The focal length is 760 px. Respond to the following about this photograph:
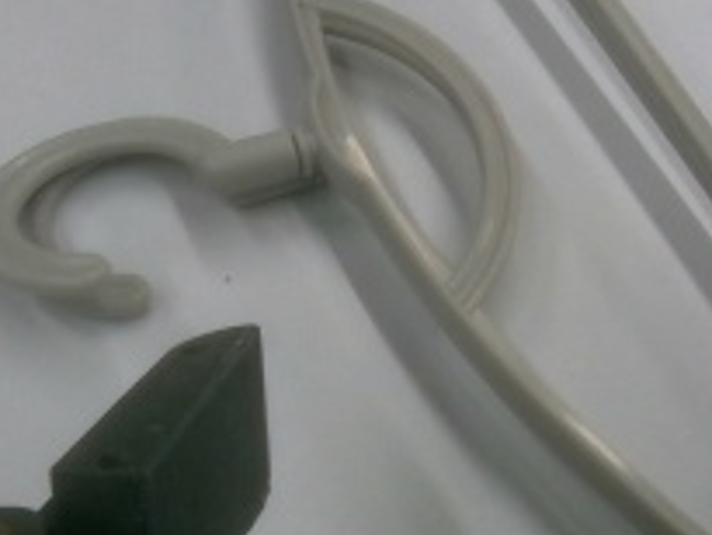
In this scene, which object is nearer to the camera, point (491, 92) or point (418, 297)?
point (418, 297)

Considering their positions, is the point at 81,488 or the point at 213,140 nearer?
the point at 81,488

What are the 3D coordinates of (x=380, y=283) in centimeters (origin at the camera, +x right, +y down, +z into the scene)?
(0.7, 0.4, 20.2)

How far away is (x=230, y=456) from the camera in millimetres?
88

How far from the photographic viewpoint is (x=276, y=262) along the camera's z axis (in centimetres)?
20.5

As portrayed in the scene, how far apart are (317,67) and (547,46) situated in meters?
0.081

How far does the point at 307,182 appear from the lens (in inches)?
8.48

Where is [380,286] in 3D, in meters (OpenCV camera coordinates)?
(0.007, 0.005, 0.202)

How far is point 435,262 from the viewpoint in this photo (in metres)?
0.202

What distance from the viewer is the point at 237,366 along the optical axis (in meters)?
0.093

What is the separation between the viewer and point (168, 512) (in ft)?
0.237

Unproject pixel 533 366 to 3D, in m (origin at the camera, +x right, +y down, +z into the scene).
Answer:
(0.045, 0.025, 0.189)

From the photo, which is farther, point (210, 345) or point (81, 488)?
point (210, 345)

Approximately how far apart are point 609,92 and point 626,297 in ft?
0.267

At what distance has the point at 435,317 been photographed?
19.6 centimetres

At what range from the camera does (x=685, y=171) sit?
0.229 m

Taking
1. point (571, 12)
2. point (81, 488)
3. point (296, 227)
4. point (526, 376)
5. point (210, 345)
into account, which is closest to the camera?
point (81, 488)

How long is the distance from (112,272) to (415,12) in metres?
0.139

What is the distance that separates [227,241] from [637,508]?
0.408ft

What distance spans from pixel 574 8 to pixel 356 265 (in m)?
0.139

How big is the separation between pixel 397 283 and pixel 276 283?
0.032 m

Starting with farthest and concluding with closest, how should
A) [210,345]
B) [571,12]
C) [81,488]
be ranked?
1. [571,12]
2. [210,345]
3. [81,488]

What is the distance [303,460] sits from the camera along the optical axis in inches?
6.86
